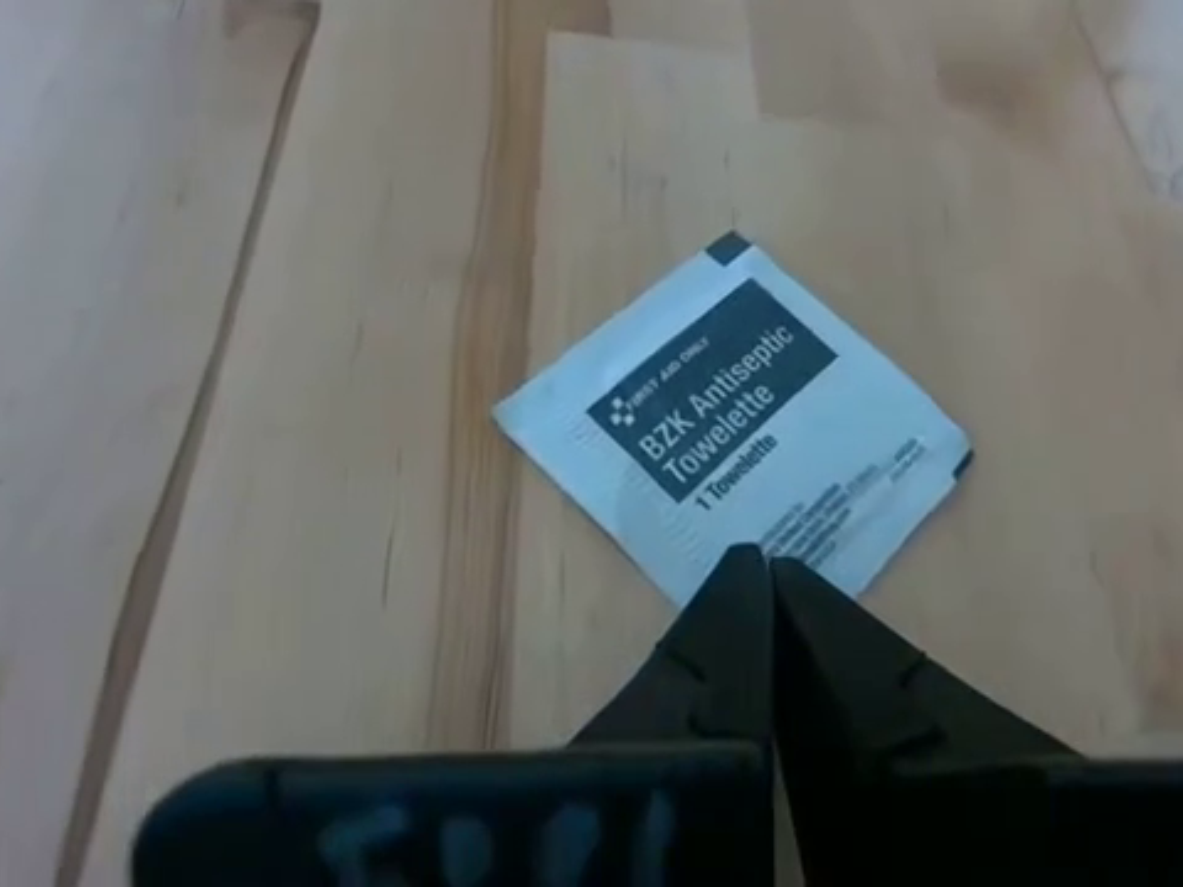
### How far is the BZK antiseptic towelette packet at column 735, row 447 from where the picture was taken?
116 mm

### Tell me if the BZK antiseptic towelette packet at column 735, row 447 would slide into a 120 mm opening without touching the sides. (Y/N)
Y

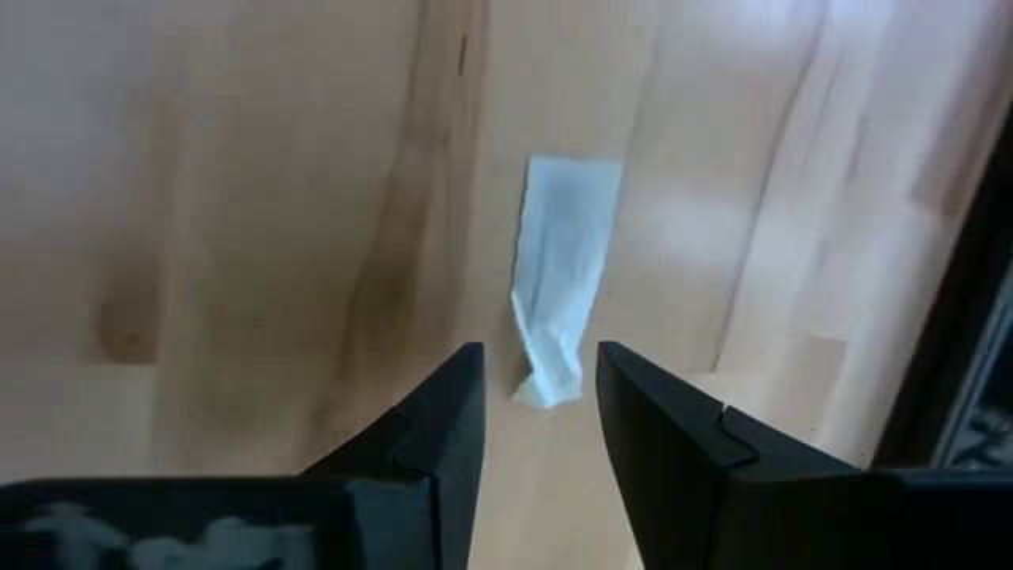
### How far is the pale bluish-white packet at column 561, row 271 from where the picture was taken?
122 mm

